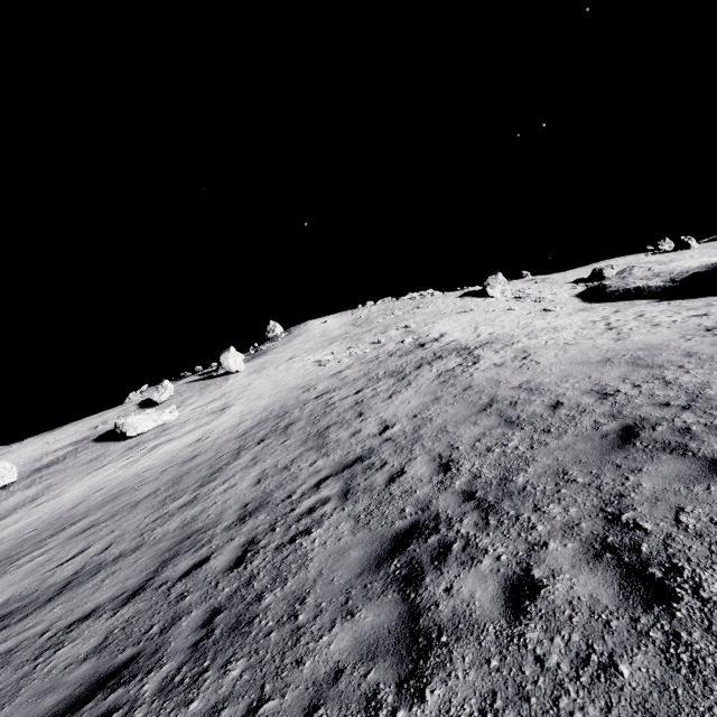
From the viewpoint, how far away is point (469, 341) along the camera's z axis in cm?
2305

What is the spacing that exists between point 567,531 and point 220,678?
4088 mm

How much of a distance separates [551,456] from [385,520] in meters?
3.01

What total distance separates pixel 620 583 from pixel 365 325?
44350 millimetres

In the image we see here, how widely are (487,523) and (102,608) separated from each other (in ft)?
22.5

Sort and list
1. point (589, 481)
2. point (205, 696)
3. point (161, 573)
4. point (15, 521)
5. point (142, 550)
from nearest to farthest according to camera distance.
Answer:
point (205, 696)
point (589, 481)
point (161, 573)
point (142, 550)
point (15, 521)

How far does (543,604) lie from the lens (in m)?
3.25

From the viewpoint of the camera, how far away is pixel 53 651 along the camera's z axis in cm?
557

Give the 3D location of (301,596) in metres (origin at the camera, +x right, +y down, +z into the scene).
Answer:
(-0.74, 3.10, 4.66)

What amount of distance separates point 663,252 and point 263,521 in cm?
8870

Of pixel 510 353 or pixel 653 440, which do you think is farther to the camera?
pixel 510 353

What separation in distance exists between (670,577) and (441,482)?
3708mm

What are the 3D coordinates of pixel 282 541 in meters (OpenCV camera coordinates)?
(-1.36, 3.29, 6.44)

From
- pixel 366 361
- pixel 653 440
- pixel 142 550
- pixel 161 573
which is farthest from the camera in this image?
pixel 366 361

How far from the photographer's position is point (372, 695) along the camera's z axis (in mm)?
2963

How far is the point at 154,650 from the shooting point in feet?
15.4

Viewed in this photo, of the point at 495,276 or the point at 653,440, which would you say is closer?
the point at 653,440

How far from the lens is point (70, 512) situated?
14.1 m

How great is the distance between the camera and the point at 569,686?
251 cm

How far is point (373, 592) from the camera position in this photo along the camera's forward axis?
4.25 metres

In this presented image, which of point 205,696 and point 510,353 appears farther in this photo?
point 510,353

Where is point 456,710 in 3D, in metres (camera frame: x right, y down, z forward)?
(0.72, 2.57, 2.62)

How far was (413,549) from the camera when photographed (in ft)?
15.8
